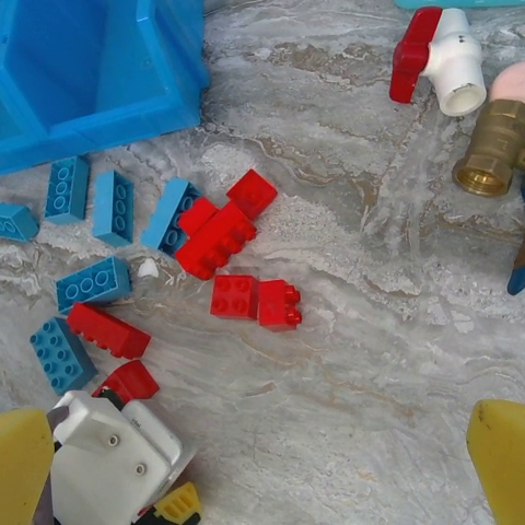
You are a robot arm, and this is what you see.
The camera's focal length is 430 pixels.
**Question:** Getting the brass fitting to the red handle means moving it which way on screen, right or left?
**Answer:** left

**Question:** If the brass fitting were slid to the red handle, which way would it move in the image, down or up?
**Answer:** up

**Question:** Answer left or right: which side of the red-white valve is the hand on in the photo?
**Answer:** left

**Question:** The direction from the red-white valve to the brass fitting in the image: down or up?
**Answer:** down

